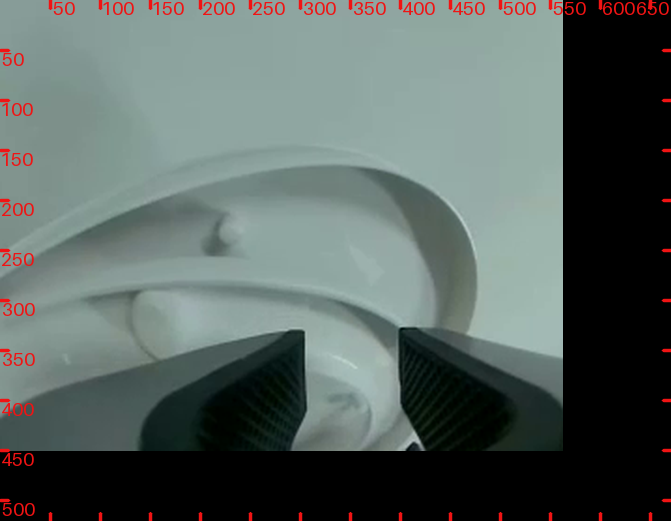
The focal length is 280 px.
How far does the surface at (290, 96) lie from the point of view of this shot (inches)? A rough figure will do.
8
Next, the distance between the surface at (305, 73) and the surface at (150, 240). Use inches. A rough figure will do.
7
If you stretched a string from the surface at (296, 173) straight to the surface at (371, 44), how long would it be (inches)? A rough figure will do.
5
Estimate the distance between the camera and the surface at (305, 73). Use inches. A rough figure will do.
8
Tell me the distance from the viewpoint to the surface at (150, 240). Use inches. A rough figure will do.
8
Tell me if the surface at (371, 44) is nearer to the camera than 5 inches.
No
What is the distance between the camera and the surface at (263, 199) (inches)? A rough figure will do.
7
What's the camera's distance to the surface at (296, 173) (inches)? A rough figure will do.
7
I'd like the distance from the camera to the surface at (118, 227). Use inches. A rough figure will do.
7
